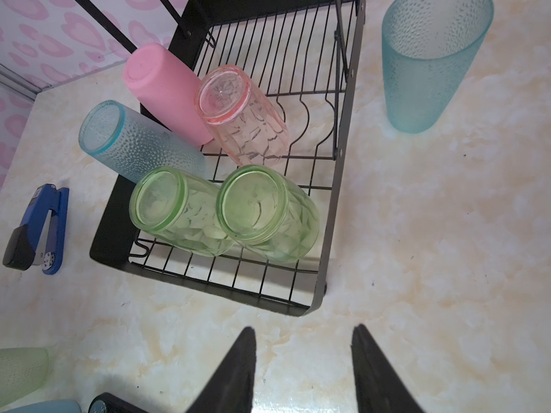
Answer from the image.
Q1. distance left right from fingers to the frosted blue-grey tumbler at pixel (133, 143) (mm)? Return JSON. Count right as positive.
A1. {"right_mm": -168}

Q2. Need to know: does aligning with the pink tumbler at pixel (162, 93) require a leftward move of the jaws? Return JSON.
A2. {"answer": true}

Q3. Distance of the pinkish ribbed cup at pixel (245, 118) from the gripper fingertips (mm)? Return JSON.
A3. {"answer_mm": 200}

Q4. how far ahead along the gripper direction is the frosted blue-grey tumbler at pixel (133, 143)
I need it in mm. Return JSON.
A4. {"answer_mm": 179}

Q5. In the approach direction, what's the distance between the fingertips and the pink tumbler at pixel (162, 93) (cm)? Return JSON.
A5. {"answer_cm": 22.9}

